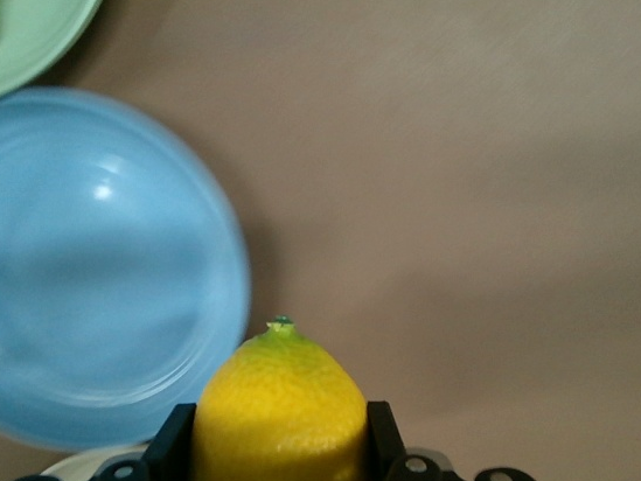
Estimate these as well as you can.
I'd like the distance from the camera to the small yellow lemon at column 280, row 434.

11.6 centimetres

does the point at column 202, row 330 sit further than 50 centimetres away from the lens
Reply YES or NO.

NO

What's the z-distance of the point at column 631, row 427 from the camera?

27.7 centimetres

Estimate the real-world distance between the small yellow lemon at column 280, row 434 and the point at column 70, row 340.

19.7 centimetres

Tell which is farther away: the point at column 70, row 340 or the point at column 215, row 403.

the point at column 70, row 340

